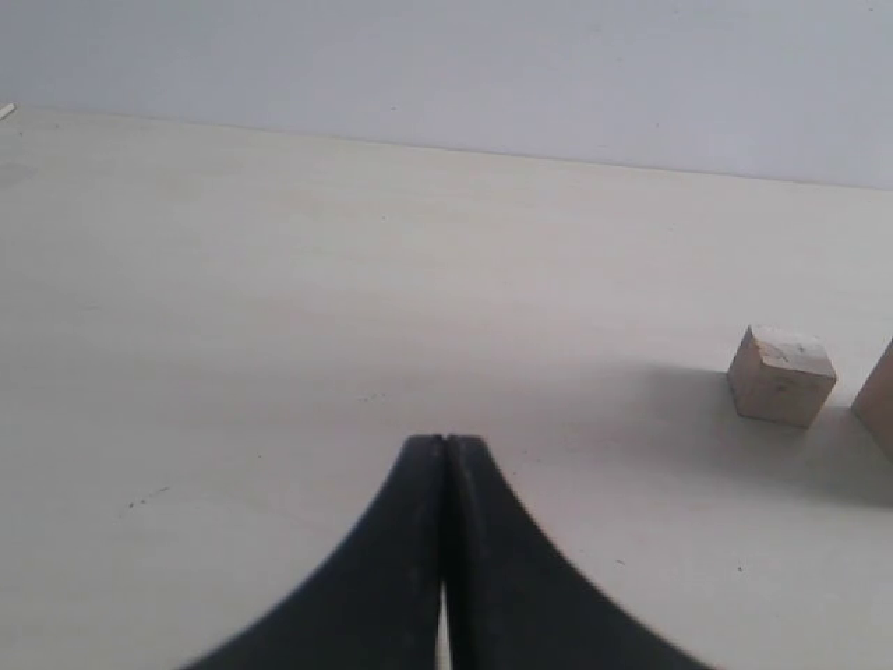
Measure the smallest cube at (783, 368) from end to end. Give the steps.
Physical size ~ 5.1 cm
Edge pixels: (768, 421), (794, 335)
Size in the image = sqrt((794 - 768)**2 + (421 - 335)**2) = 90 px
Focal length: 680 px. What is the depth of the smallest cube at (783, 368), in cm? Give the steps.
Distance = focal length * physical size / size in the image = 680 * 5.1 / 90 = 38.5 cm
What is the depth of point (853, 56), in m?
0.626
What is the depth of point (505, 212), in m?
0.576
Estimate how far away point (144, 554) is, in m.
0.291
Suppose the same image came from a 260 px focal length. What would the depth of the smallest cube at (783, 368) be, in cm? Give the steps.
Distance = focal length * physical size / size in the image = 260 * 5.1 / 90 = 14.7 cm
